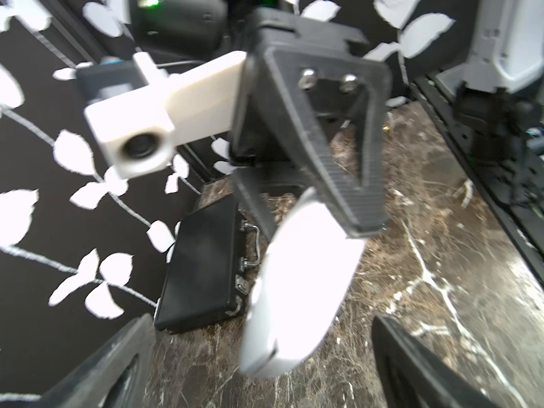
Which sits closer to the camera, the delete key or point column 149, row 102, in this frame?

No delete key in view, so I can't say.

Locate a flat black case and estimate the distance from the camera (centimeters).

column 201, row 268, 52 centimeters

